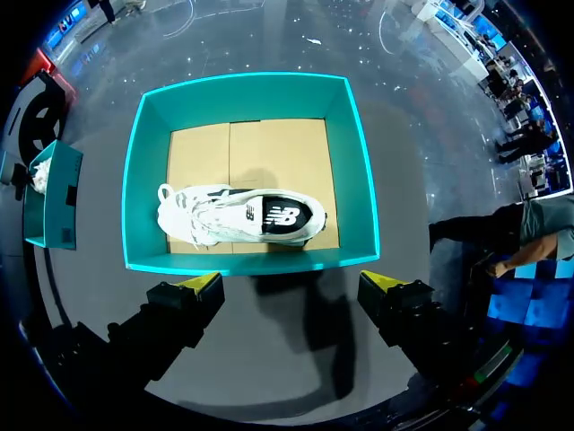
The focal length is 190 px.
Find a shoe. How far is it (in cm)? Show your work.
Location: (218, 213)
Opposite edges: (242, 189), (242, 241)
Apparent span = 241 - 189 = 52 px
True span: about 7.4 cm
Distance = focal length * true span / apparent span = 190 * 7.4 / 52 = 27.0 cm
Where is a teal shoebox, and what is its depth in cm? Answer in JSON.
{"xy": [265, 94], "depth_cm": 29.9}
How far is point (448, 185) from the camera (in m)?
1.371
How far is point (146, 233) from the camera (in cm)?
25.8
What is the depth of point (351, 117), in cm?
27.1
